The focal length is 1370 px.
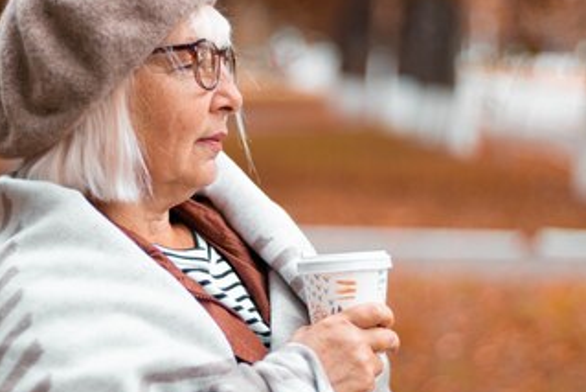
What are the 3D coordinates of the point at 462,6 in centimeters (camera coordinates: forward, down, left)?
(2584, -355, -317)

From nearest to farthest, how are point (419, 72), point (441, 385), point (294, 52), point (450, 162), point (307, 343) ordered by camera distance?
1. point (307, 343)
2. point (441, 385)
3. point (450, 162)
4. point (419, 72)
5. point (294, 52)

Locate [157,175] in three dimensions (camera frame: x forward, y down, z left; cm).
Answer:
(221, -3, 22)

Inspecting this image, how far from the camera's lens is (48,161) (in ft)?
7.14

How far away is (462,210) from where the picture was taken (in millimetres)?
14454

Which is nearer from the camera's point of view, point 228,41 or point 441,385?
point 228,41

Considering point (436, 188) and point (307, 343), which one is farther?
point (436, 188)

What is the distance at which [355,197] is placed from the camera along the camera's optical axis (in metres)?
15.8

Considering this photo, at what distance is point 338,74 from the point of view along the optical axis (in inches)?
1615

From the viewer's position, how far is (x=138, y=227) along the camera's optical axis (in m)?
2.26

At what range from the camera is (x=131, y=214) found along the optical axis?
7.39 feet

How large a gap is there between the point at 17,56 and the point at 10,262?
31 centimetres

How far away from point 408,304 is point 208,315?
7358mm

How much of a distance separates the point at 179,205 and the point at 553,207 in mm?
12826

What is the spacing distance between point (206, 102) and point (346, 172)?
17.1 meters

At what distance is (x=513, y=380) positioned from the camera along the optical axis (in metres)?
7.63

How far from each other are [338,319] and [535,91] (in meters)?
45.8

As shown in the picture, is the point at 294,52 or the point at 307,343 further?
the point at 294,52

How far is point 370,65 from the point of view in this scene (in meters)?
37.7

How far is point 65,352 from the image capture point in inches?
76.0

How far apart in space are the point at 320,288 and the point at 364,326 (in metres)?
0.10

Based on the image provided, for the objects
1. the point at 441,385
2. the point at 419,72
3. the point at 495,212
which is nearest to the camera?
the point at 441,385

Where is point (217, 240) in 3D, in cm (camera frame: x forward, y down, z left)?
(245, 8, 13)
